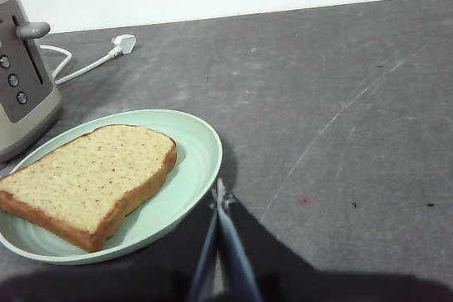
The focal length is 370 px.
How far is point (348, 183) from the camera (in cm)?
30.0
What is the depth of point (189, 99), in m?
0.472
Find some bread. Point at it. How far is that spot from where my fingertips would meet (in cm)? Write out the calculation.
Where the fingertips would meet: pixel (219, 198), depth ≈ 13.4 cm
Bread: pixel (85, 178), depth ≈ 31.4 cm
Ahead = object depth − fingertip depth = 31.4 − 13.4 = 18.0 cm
Right of the fingertips ≈ -11.3 cm
Down from the fingertips ≈ 1.8 cm
Total distance = √(ahead² + right² + down²) = √(18.0² + (-11.3)² + 1.8²) = 21.3 cm
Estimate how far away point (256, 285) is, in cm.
7.5
